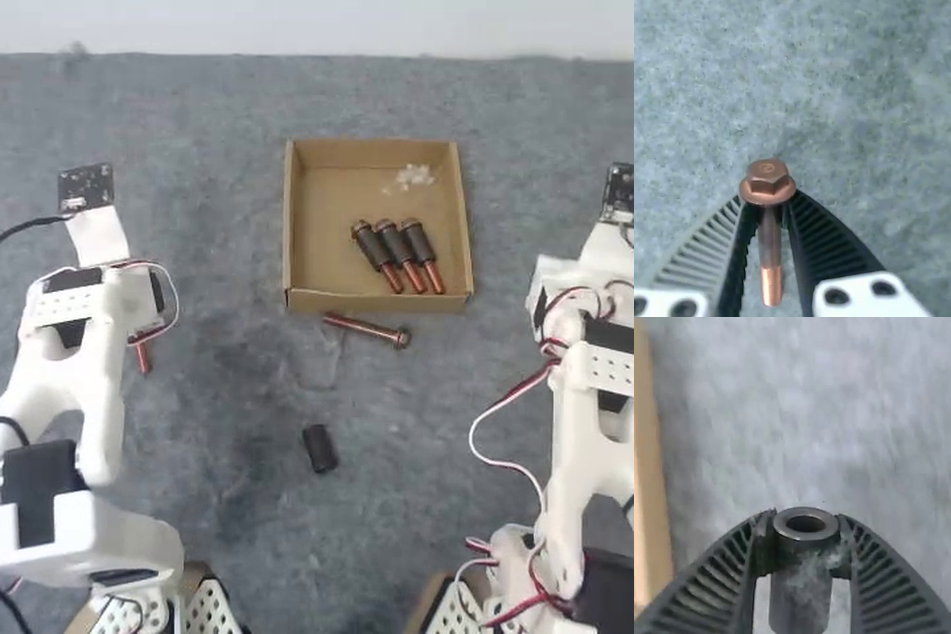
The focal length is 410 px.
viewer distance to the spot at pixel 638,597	172 mm
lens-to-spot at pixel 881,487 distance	212 mm
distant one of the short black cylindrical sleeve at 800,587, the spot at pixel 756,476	The spot at pixel 756,476
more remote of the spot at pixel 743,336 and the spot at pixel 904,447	The spot at pixel 743,336
